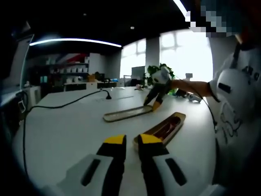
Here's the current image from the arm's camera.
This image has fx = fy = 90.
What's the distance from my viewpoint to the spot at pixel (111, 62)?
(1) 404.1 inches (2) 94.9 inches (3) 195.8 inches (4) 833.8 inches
3
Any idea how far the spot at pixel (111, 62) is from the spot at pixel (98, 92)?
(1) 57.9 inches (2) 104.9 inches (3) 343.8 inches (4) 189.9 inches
4
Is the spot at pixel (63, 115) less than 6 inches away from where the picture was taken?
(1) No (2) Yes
1
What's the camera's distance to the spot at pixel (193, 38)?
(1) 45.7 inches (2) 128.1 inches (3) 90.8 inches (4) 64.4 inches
4
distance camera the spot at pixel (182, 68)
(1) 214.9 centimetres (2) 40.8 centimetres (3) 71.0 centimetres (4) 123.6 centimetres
1
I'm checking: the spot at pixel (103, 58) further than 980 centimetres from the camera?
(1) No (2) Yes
1
